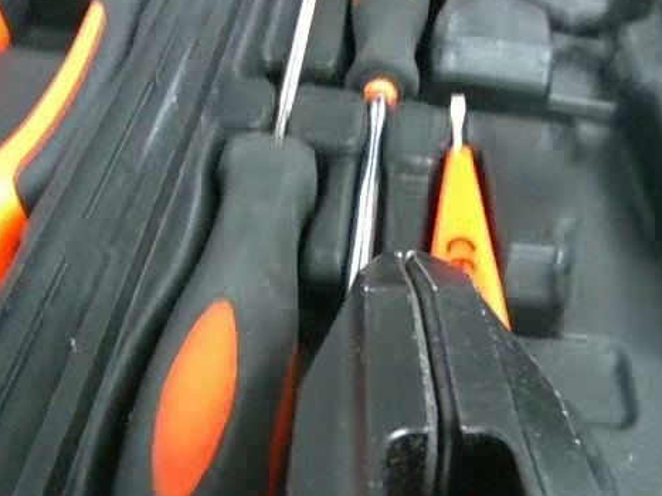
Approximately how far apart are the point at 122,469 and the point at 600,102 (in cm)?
15.0

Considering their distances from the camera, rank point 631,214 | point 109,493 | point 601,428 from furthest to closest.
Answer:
1. point 631,214
2. point 601,428
3. point 109,493

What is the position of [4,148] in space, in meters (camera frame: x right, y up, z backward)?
(-0.064, 0.020, -0.113)

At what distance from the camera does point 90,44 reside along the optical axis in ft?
0.440

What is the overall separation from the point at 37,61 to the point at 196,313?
8.7cm

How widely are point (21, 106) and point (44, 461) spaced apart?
0.085 metres

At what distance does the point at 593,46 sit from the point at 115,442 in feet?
0.544

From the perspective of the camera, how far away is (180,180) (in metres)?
0.114

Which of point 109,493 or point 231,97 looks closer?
point 109,493

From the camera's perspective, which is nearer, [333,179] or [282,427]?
[282,427]

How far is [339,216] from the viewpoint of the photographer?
4.62 inches

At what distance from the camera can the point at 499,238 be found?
115mm

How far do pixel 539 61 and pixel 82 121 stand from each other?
11.9cm

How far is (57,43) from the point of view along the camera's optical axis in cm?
15.3

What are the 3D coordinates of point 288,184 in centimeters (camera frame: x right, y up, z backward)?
(-0.9, 1.3, -11.5)

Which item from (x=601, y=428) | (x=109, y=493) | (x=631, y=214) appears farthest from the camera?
(x=631, y=214)

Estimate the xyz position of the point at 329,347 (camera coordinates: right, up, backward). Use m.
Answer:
(0.000, -0.013, -0.072)

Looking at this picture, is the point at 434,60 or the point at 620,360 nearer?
the point at 620,360

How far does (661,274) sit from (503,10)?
0.089 meters

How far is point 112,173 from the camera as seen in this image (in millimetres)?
109

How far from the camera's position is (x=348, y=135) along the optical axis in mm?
127

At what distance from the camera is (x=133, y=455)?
81 millimetres

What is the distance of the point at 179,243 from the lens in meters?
0.104
